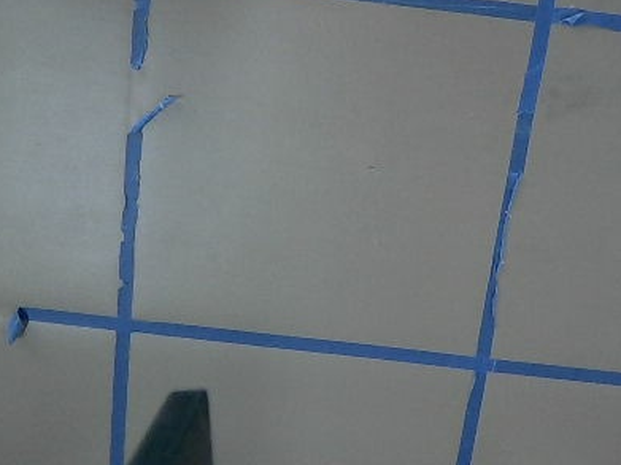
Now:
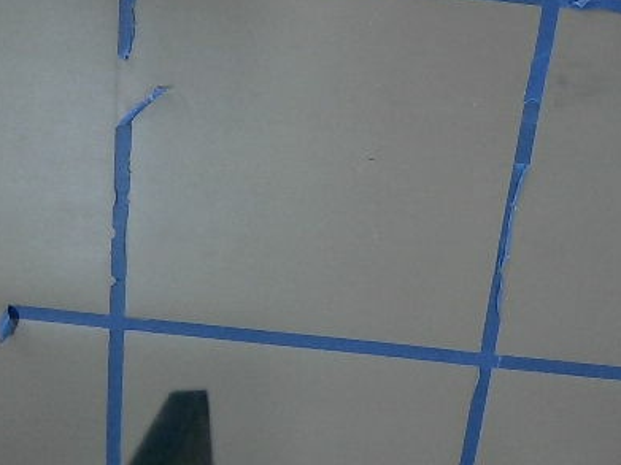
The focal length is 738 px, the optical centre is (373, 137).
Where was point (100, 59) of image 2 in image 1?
[114, 69]
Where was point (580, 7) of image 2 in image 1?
[571, 23]
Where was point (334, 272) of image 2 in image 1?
[334, 276]
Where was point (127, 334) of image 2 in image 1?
[134, 336]
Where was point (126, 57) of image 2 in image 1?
[138, 68]
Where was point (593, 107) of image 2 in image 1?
[583, 118]
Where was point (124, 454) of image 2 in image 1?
[126, 454]
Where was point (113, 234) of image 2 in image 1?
[122, 237]
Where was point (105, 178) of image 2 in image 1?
[116, 184]
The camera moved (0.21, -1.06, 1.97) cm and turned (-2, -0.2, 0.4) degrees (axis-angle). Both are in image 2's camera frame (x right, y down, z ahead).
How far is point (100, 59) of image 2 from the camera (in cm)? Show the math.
In image 1: (114, 69)
Lens distortion: small
Corrected for the turn = (114, 69) rotated by (2, 0.2, -0.4) degrees = (115, 45)
Parallax in x = 115 - 100 = 15 px
Pixels from centre = 115 - 373 = -258 px
Depth = (focal length × move right - pixels from centre × move ahead) / parallax = (738 × 0.21 - (-258) × 1.97) / 15 = (154.98 - (-508.26)) / 15 = 663.24 / 15 = 44.2 cm
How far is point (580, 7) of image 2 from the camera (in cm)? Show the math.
In image 1: (571, 23)
Lens distortion: small
Corrected for the turn = (571, 23) rotated by (2, 0.2, -0.4) degrees = (574, -5)
Parallax in y = -5 - 7 = -12 px
Pixels from centre = -5 - 137 = -142 px
Depth = (focal length × move down - pixels from centre × move ahead) / parallax = (738 × (-1.06) - (-142) × 1.97) / (-12) = (-782.28 - (-279.74)) / (-12) = -502.54 / (-12) = 41.9 cm
